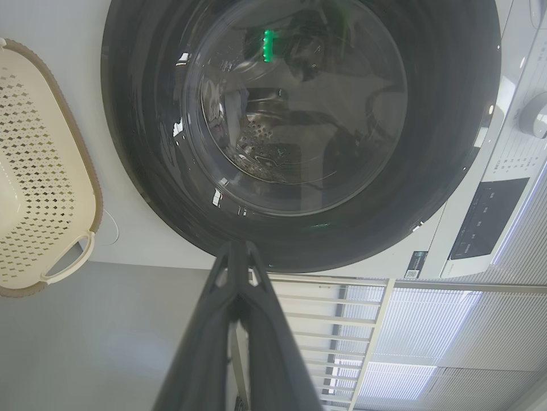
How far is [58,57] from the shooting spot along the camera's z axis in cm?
34.0

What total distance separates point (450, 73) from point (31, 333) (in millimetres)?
713

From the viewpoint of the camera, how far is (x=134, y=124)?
0.350 metres

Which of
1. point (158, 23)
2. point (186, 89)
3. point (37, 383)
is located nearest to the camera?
point (158, 23)

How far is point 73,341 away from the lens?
1.755 feet

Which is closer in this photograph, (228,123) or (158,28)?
(158,28)

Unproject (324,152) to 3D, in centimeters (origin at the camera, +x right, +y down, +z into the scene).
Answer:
(7.1, -7.4, 40.0)

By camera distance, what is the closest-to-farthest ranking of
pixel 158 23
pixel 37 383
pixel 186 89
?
pixel 158 23
pixel 186 89
pixel 37 383

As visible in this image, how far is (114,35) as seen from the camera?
0.973 ft

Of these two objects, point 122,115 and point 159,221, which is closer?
point 122,115

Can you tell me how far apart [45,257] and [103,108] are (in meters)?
0.232

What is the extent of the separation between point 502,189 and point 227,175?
0.390 metres

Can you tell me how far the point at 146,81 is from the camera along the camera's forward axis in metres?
0.329

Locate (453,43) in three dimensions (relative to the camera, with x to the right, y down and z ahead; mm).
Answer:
(179, -161, 285)

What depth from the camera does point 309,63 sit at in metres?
0.356

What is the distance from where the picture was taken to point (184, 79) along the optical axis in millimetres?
356

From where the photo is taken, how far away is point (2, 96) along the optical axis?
0.338 metres

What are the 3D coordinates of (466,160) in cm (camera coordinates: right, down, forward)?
(22.4, -5.3, 34.2)

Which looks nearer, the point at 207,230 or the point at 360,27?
the point at 360,27

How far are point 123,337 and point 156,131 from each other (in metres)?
0.620

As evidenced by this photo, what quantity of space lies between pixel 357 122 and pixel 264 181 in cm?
15.4

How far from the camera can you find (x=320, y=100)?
37.3 cm

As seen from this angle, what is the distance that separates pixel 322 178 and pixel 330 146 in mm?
47
